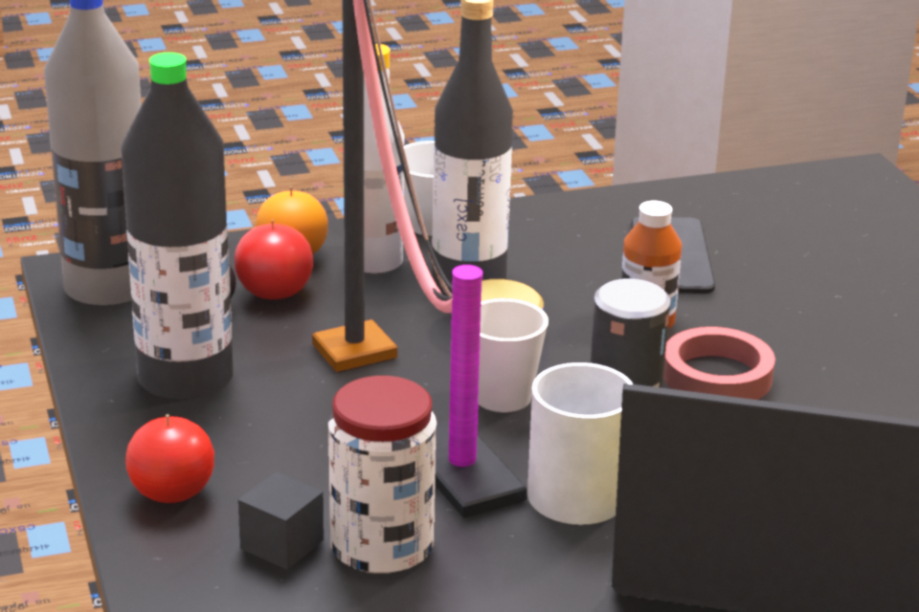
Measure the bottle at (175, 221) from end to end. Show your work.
Actual size ≈ 31.7 cm
Endpoints: (167, 52), (184, 398)
Size in pixels = √((184 - 167)² + (398 - 52)²) = 346 px
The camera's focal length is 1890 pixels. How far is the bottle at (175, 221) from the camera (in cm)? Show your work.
Depth = focal length · actual size / size in pixels = 1890 · 31.7 / 346 = 173.2 cm
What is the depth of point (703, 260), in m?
1.948
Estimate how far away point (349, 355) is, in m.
1.754
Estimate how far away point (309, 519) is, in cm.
150.1
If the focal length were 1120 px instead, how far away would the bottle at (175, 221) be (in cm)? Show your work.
Depth = focal length · actual size / size in pixels = 1120 · 31.7 / 346 = 102.6 cm
